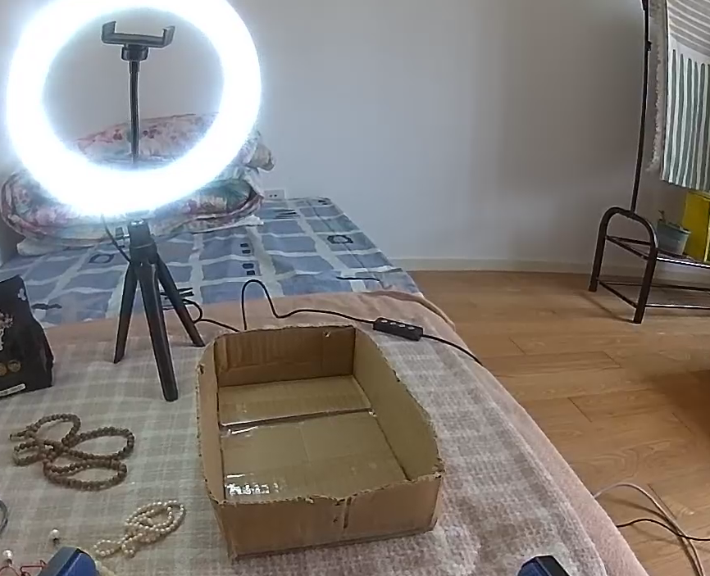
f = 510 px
Checking: how far is the surface at 325,490 from my camera right now? Tell me briefly.
38.5 cm, roughly.
Guess how far the surface at 578,223 is from the lens. Tell me briefly.
Roughly 214.9 cm from the viewpoint.
From the camera's point of view, how much farther is the surface at 634,392 than the surface at 508,510? Tell me briefly.
About 86.1 cm.
depth of the surface at 313,300
Tell me briefly.
About 80.1 cm from the camera.
What's the length of the vector from the surface at 634,392 to the surface at 508,510? Answer in a sentence.
My estimate is 108.5 cm.
Quick check: how far is the surface at 477,18 from the surface at 325,490? Tell me briefly.
roughly 193.7 cm
Tell me how far into the scene the surface at 477,18 sits, measured from the camera. Tell me briefly.
Around 176.4 cm.
Quick one: depth of the surface at 286,487? Tell me briefly.
About 38.8 cm.
